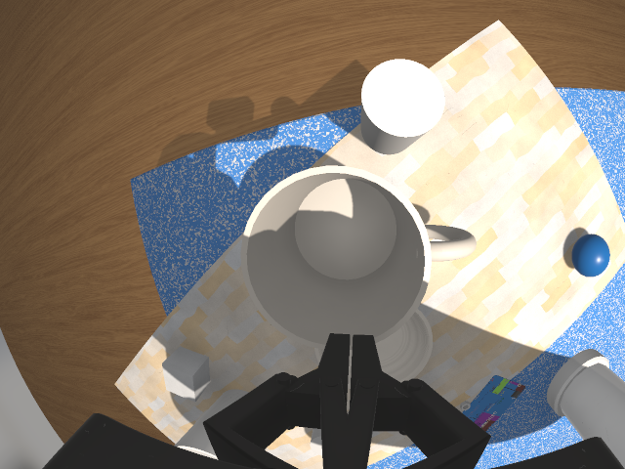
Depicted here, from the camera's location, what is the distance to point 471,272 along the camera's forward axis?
0.689 feet

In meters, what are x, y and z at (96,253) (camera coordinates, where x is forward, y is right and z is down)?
(1.339, -1.253, 0.106)

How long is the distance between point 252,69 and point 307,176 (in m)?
1.158

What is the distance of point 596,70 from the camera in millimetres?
742

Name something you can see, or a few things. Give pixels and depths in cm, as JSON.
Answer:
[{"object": "ball", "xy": [591, 255], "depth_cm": 15.7}, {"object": "mug", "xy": [341, 255], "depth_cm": 22.1}, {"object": "block", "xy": [187, 373], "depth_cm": 23.2}, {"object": "card", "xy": [493, 401], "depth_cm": 22.6}, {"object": "cylinder", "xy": [399, 105], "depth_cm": 12.5}, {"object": "nut", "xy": [466, 405], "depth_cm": 22.6}]

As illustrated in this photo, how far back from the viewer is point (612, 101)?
0.154 metres

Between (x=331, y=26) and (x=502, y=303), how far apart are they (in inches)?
46.44

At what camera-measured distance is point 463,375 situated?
0.744 ft

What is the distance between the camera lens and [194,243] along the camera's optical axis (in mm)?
248

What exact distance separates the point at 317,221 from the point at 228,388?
0.672ft

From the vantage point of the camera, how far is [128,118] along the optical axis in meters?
1.171

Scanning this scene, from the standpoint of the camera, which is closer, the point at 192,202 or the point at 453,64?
the point at 453,64

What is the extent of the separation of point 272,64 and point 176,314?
107.6cm

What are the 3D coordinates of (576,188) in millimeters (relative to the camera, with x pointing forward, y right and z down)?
(179, 237, -43)

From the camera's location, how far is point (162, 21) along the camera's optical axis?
106.2cm

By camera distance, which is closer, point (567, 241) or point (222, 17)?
point (567, 241)

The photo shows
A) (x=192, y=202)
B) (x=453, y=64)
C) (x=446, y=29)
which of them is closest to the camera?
(x=453, y=64)

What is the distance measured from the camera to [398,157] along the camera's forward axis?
0.205 m
